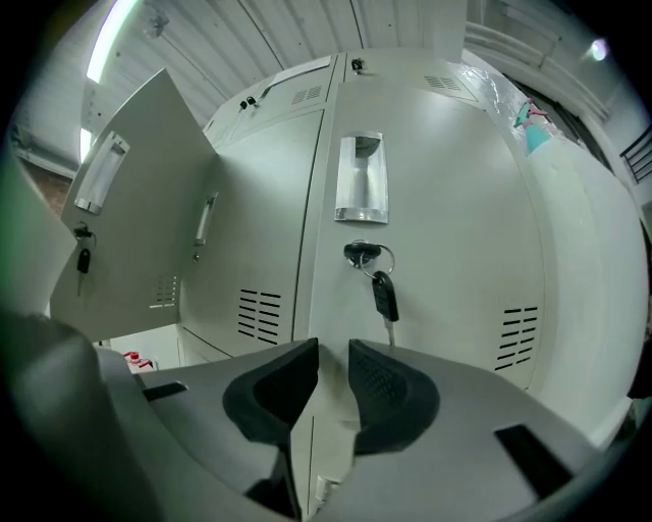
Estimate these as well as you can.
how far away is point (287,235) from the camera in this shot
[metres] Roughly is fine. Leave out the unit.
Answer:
0.18
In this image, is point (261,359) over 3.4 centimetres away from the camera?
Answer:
Yes.
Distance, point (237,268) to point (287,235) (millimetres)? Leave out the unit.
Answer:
92
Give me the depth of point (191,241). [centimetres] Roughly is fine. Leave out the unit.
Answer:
26
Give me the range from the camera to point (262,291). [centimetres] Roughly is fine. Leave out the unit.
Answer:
18
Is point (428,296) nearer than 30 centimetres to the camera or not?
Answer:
Yes.
